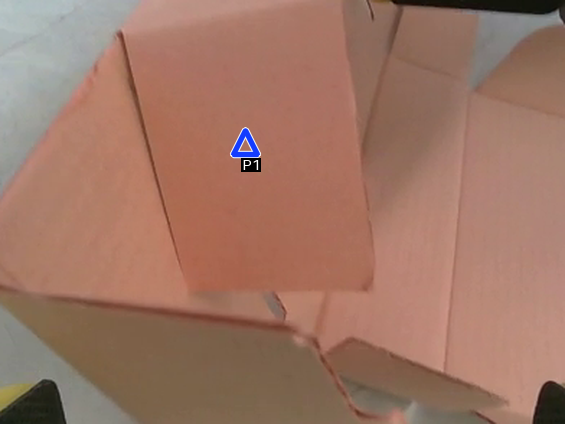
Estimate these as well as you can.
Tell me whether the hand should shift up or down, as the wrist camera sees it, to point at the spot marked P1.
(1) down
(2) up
2

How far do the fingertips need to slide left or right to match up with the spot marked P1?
left 0.008 metres

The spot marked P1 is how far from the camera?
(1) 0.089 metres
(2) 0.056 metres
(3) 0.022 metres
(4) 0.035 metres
1

